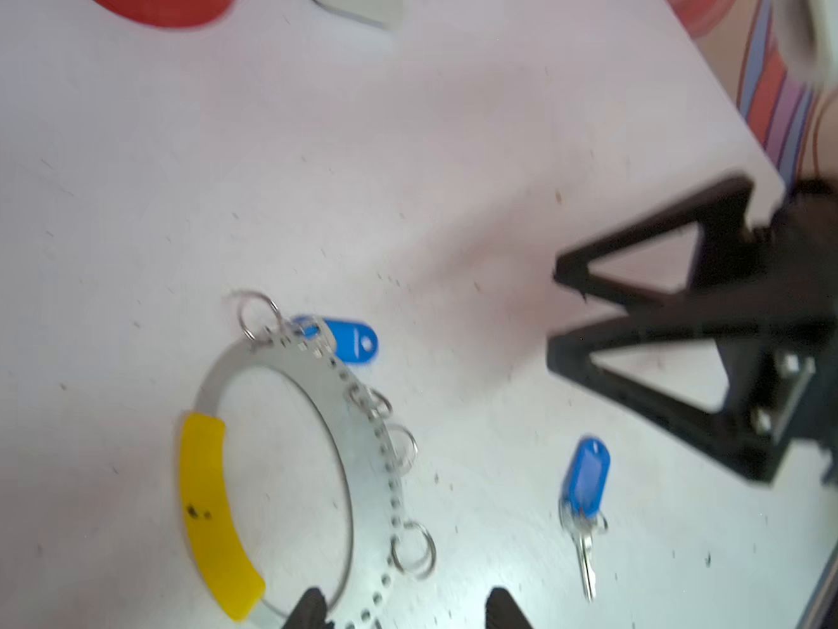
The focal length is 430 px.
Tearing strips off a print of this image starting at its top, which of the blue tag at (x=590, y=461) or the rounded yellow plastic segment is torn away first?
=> The blue tag
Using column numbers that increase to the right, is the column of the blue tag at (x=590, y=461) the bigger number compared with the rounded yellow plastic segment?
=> Yes
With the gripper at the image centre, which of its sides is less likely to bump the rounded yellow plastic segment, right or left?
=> Right
